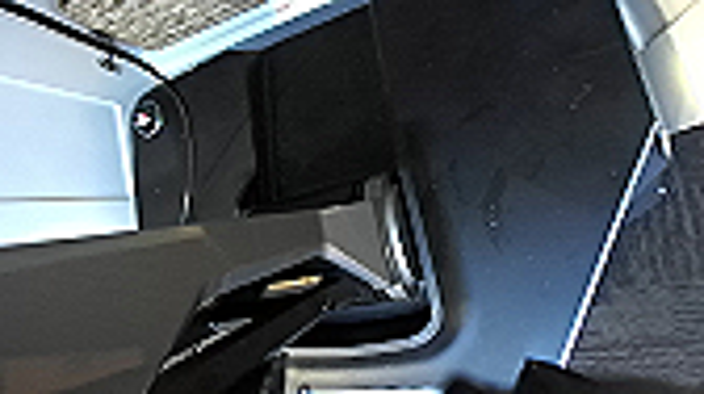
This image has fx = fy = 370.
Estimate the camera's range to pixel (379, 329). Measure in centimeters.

roughly 40.5 cm

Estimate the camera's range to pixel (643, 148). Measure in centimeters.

roughly 32.8 cm

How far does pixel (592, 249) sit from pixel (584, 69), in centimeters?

roughly 17.3 cm

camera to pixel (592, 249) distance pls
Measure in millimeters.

roughly 333 mm

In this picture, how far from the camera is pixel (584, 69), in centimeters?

roughly 35.1 cm

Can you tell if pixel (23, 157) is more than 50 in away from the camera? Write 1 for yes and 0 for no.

0

